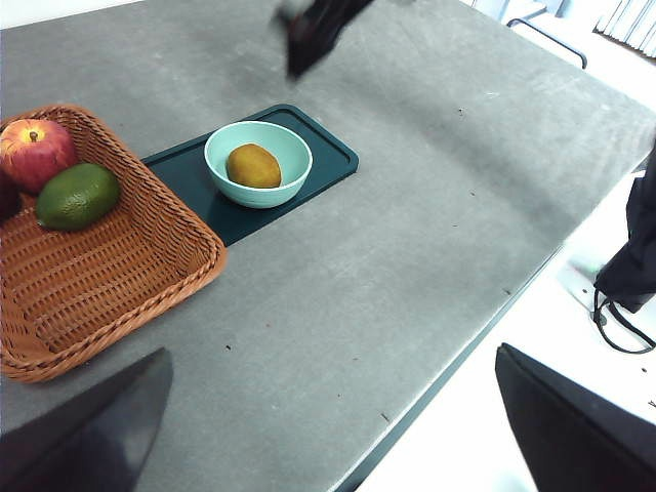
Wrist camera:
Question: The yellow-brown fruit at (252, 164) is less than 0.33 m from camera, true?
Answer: No

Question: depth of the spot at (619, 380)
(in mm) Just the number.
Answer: 489

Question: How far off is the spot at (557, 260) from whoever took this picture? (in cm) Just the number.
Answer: 59.0

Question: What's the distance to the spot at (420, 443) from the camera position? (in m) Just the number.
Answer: 0.417

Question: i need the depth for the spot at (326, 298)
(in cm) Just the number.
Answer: 49.3

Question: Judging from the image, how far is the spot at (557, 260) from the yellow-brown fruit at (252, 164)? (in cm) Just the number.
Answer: 39.5

